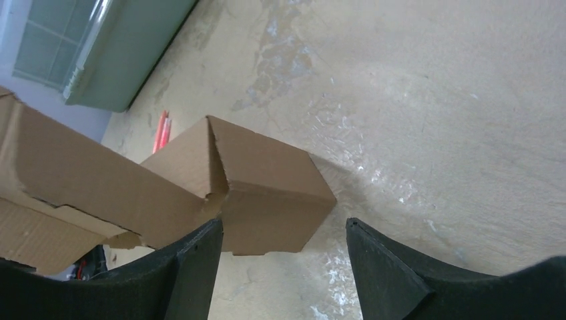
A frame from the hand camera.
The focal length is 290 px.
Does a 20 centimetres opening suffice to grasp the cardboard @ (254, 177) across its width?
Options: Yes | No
Yes

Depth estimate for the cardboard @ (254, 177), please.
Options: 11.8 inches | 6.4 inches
6.4 inches

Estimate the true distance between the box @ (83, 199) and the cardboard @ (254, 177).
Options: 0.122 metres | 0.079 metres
0.079 metres

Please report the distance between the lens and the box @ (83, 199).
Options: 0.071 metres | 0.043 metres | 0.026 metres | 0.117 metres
0.117 metres

